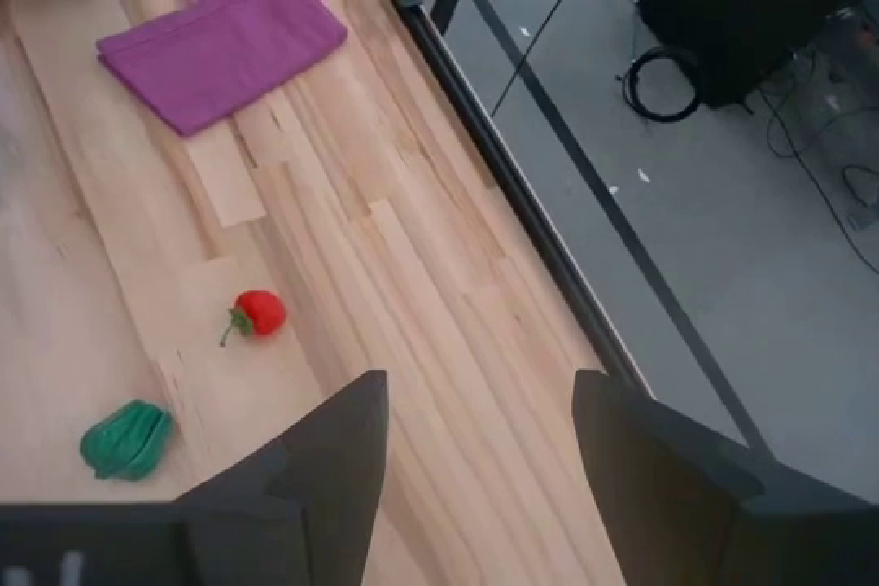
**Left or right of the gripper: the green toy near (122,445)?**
left

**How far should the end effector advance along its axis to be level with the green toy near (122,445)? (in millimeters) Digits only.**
202

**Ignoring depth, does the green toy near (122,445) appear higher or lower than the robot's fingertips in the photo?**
lower

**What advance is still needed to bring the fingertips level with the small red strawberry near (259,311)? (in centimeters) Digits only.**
30.0

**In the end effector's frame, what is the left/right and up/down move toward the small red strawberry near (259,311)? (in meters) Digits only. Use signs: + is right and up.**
[-0.157, -0.107]

